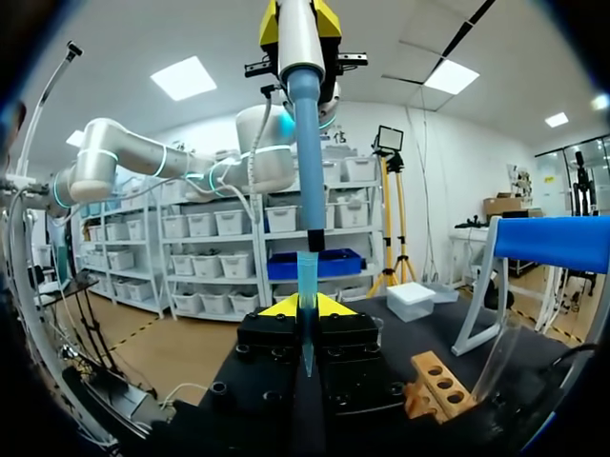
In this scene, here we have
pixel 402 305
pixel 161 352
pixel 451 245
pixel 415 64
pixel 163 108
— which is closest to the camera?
pixel 402 305

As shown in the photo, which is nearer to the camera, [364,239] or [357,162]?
[357,162]

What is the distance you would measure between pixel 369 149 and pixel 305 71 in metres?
2.508

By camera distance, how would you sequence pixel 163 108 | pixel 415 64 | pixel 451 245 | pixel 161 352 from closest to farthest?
pixel 161 352, pixel 415 64, pixel 163 108, pixel 451 245

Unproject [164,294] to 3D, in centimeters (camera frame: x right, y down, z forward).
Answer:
(-187.5, 94.0, 199.3)

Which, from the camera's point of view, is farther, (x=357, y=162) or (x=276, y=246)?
(x=276, y=246)

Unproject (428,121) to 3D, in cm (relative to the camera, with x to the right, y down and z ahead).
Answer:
(177.6, -150.2, 233.3)

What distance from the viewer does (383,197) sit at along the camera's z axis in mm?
1705

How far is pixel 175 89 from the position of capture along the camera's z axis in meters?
1.483

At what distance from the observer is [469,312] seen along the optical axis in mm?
264

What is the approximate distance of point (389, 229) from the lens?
169.9cm

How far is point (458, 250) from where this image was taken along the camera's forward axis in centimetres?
227.1

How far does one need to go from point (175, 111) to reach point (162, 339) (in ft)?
9.077

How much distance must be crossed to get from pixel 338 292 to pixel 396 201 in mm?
1276

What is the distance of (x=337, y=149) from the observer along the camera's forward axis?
2.295m

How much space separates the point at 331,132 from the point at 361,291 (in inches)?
74.42

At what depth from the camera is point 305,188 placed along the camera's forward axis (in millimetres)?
89

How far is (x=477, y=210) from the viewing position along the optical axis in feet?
7.680

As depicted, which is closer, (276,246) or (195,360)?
(195,360)

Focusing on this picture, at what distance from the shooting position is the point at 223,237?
179.4cm

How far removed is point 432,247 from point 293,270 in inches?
73.64

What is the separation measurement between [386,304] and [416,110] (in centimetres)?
290.5

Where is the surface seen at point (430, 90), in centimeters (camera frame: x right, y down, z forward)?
(158.9, -172.2, 185.6)
